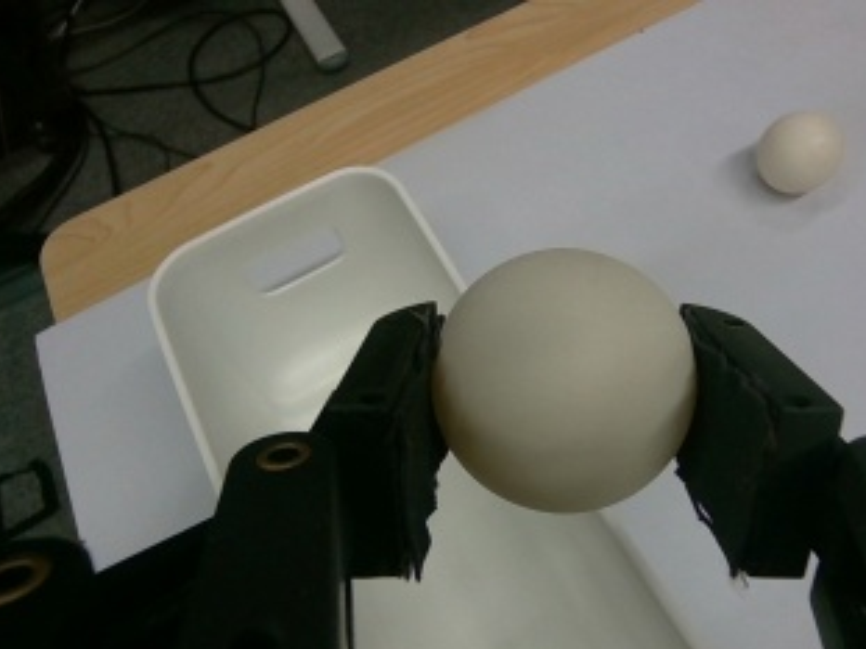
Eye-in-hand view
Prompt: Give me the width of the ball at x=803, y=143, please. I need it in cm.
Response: about 4.0 cm

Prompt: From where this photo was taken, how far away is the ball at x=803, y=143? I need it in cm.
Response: about 28.9 cm

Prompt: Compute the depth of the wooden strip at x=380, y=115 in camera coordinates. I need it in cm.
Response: about 40.4 cm

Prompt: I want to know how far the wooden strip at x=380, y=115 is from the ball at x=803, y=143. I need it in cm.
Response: about 26.0 cm

